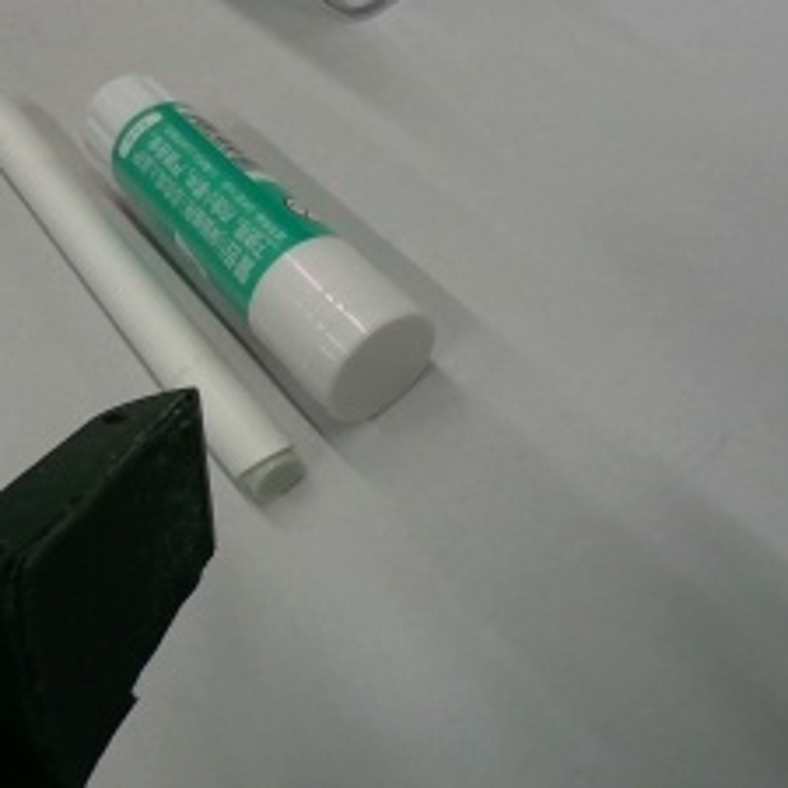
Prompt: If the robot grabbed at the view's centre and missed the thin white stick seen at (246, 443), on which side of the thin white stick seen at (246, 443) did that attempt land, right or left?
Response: right

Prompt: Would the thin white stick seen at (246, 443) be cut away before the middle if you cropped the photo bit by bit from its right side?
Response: no

